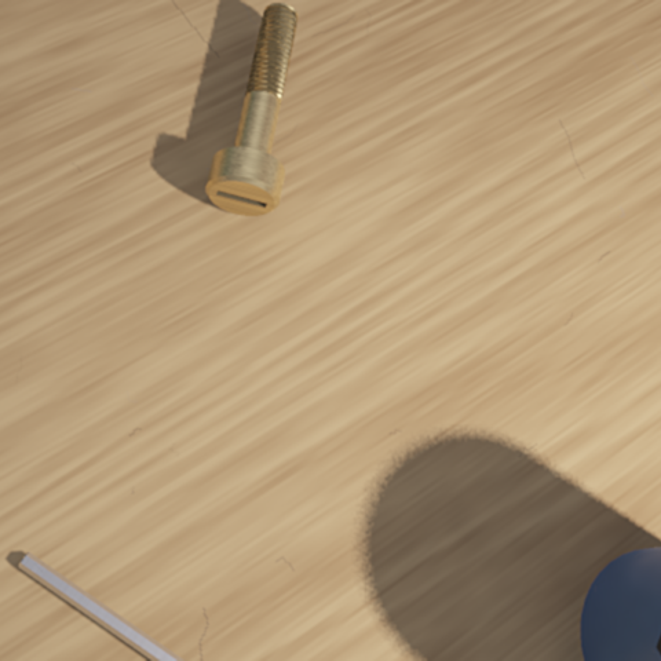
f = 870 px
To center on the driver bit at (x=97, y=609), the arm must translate left.
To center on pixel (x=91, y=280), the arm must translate left.
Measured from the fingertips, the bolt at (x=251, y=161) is 0.255 m away.
